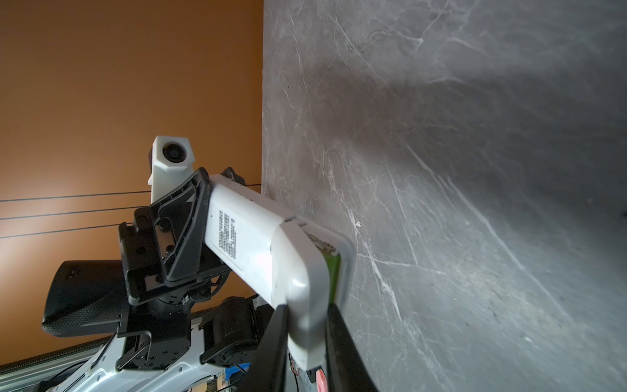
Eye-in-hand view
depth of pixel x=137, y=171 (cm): 51.3
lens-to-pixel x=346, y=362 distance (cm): 6.3
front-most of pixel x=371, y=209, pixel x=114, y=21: pixel x=371, y=209
